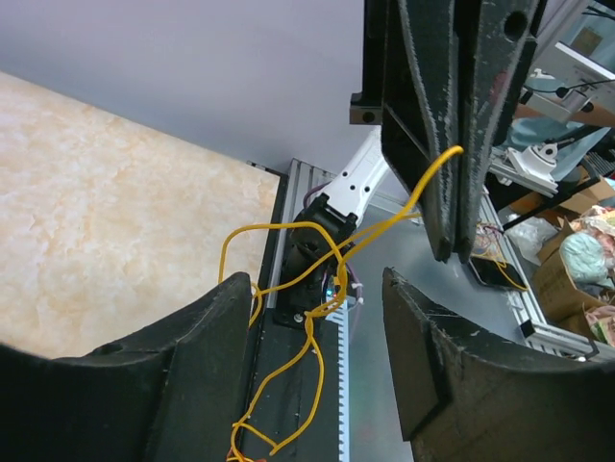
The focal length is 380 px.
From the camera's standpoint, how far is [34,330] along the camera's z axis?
401mm

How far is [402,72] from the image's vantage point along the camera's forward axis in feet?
0.528

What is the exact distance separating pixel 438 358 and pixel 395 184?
777 millimetres

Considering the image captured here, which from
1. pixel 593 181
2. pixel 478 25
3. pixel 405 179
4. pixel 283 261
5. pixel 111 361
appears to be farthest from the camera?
pixel 593 181

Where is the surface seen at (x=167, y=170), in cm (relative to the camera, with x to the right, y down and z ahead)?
(-25.1, -10.5, 65.0)

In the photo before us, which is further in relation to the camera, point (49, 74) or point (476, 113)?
point (49, 74)

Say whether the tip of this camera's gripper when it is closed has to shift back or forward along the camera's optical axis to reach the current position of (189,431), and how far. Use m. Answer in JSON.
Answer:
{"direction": "back", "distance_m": 0.070}

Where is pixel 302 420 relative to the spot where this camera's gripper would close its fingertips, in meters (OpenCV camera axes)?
(-0.013, 0.206, 0.298)

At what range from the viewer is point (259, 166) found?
32.57 inches

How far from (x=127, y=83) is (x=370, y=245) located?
1.887ft

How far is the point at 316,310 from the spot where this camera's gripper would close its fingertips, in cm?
40.2

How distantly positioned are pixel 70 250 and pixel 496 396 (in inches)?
21.38

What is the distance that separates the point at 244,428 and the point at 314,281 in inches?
8.78

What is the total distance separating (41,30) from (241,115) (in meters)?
0.382

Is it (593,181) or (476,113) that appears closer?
(476,113)

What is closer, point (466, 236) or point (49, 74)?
point (466, 236)

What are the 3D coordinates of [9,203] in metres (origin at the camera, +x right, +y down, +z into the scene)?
(-0.399, -0.037, 0.489)

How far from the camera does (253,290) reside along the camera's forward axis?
0.551 m

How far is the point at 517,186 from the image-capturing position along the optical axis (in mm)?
1482

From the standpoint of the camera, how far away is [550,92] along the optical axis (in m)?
0.811

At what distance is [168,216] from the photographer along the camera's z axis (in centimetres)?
58.3

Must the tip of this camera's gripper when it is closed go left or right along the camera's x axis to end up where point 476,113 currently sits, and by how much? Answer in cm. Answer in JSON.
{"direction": "right", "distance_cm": 5.5}

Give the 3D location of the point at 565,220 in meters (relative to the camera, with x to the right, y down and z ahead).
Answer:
(1.780, -0.075, 2.614)

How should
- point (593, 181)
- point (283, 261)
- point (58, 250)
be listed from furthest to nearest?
point (593, 181) > point (283, 261) > point (58, 250)

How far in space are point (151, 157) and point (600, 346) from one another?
938 millimetres

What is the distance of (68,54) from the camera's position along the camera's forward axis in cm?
70.2

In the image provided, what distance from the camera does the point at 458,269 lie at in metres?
0.791
